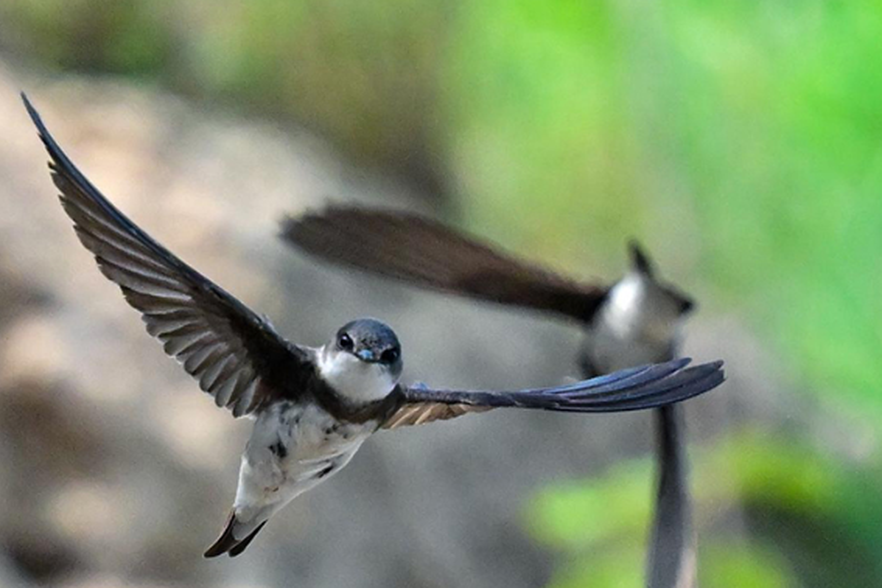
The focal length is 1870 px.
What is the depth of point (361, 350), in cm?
50.7
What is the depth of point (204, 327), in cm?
53.7
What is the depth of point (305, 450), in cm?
54.3
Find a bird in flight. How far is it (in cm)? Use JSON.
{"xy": [302, 377], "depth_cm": 54.9}
